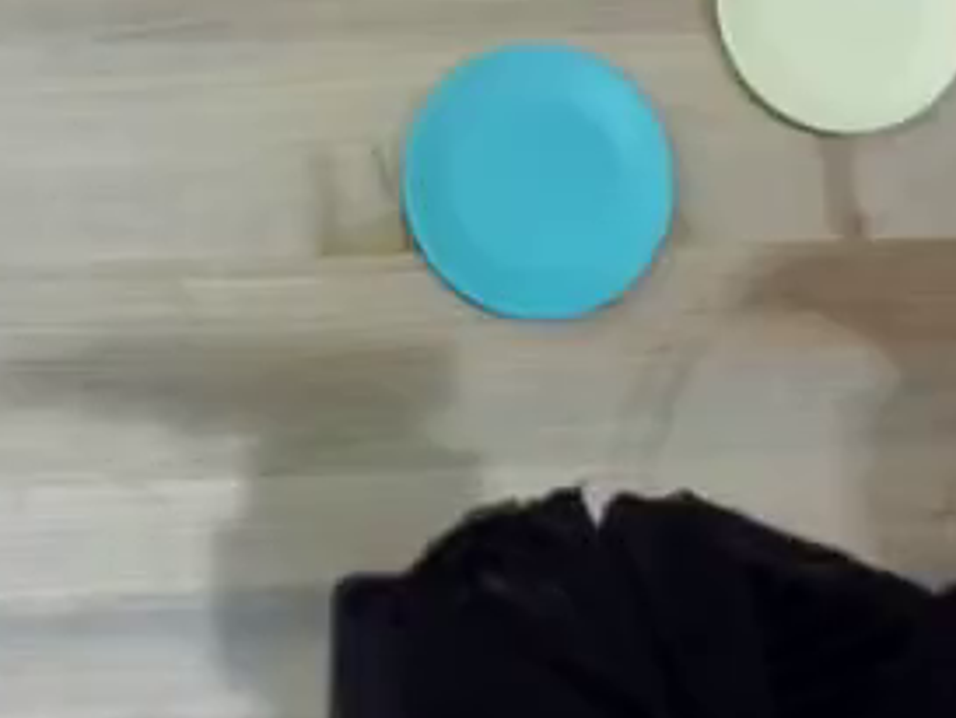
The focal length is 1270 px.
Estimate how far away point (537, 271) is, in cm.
53.5
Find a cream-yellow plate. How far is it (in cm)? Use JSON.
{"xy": [845, 1], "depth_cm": 54.8}
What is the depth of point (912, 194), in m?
0.554
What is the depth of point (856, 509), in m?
0.551
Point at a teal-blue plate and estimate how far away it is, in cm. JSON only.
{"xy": [537, 183], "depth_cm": 53.7}
